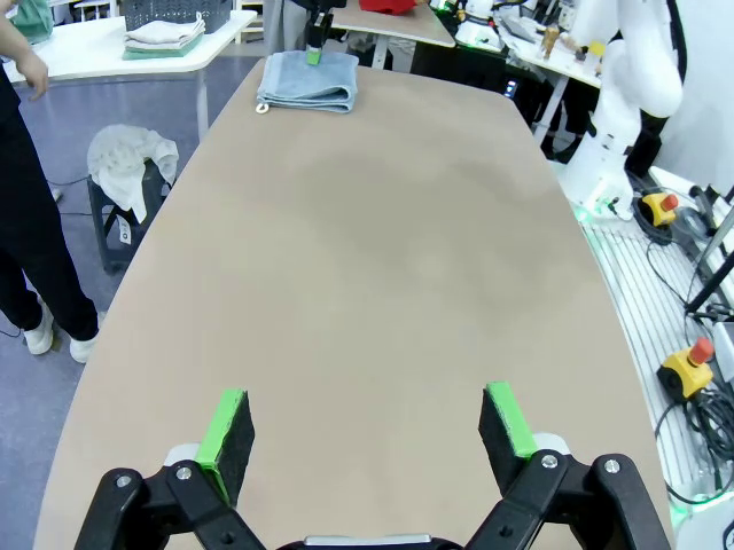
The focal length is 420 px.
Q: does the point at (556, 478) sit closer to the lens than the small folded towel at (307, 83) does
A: yes
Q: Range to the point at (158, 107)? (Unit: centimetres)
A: 232.5
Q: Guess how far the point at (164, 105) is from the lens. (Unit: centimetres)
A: 234.0
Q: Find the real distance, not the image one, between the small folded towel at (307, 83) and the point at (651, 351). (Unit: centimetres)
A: 82.1
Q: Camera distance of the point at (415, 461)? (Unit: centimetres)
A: 32.9
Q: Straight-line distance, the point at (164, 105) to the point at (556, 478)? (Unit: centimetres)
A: 289.9
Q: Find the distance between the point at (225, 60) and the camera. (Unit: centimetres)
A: 290.6
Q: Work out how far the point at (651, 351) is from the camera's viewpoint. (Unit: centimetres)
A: 63.7
